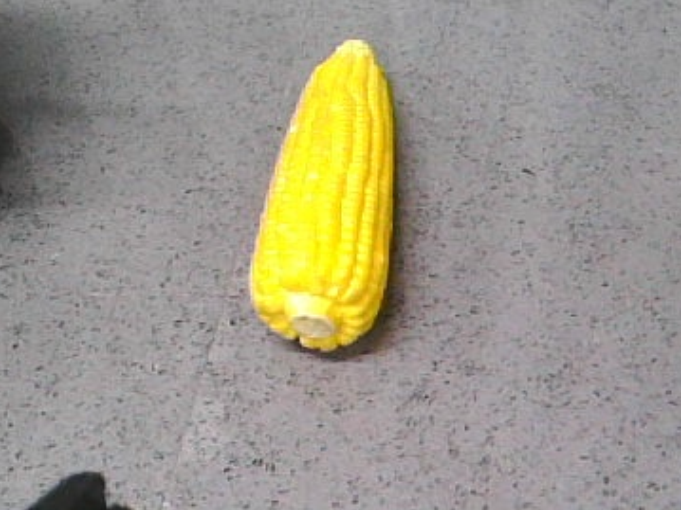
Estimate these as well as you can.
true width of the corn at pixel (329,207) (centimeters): 5.2
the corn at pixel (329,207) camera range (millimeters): 354
